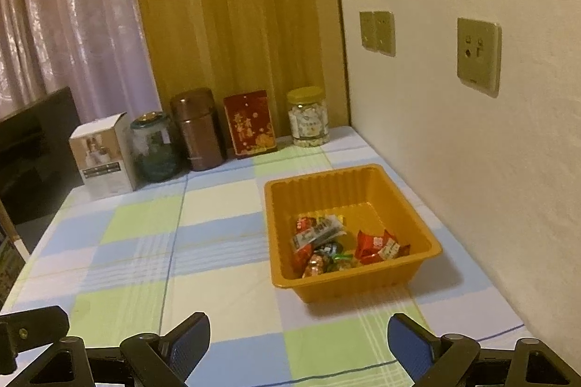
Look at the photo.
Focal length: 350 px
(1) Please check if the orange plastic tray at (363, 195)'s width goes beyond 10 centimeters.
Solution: Yes
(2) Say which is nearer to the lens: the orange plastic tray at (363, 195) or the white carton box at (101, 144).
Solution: That would be the orange plastic tray.
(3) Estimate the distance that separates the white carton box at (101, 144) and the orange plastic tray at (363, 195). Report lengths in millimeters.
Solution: 622 millimeters or so.
